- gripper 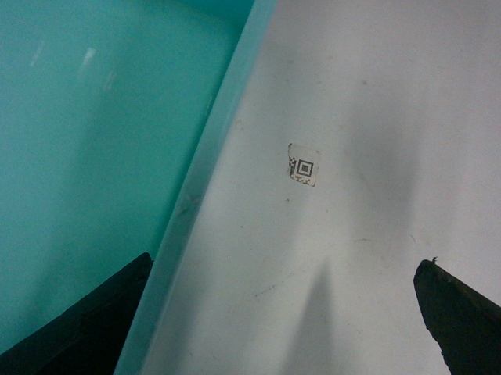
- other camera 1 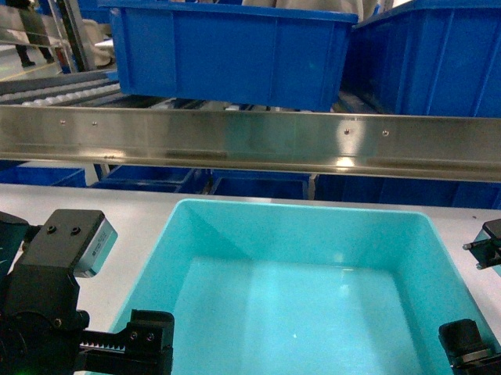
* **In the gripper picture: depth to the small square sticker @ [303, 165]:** 15.7 centimetres.
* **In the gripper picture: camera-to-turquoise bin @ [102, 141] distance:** 14.7 centimetres.
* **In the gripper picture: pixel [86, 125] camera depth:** 14.7 centimetres.
